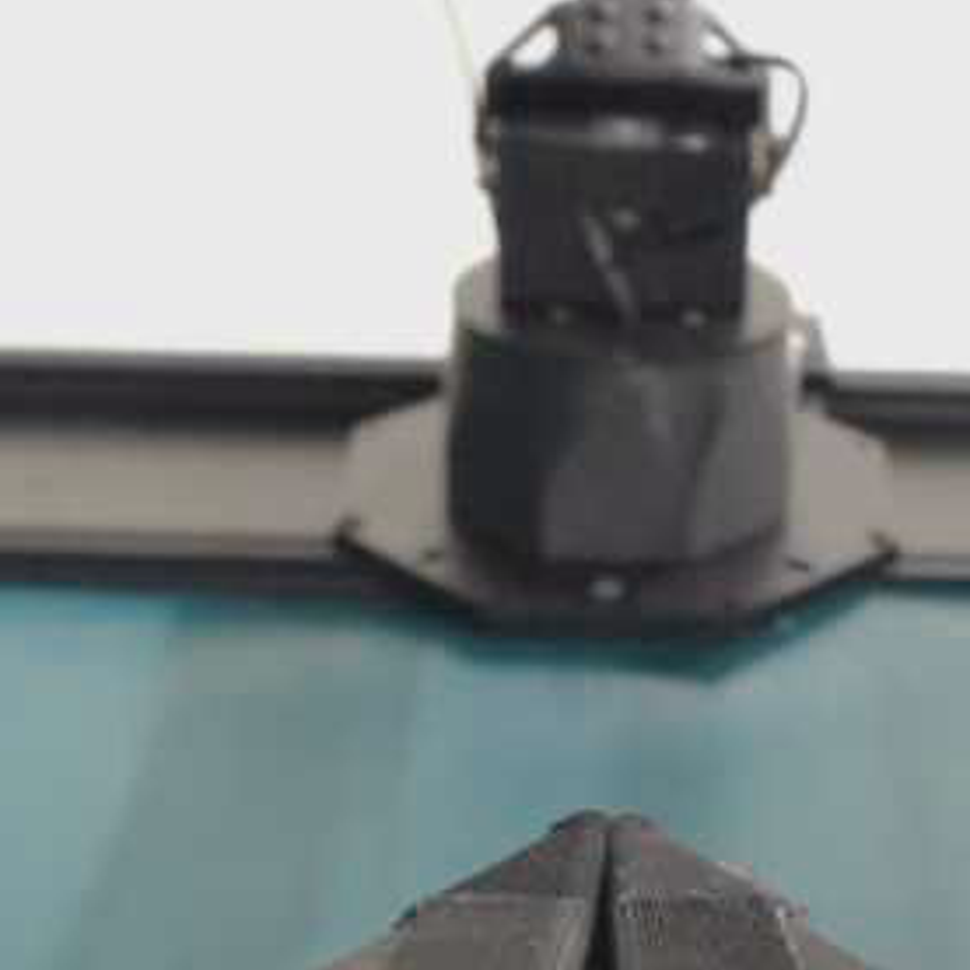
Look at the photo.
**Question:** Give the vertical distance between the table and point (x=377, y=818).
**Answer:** around 0.00 metres

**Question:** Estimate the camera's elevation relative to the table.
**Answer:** around 0.36 metres

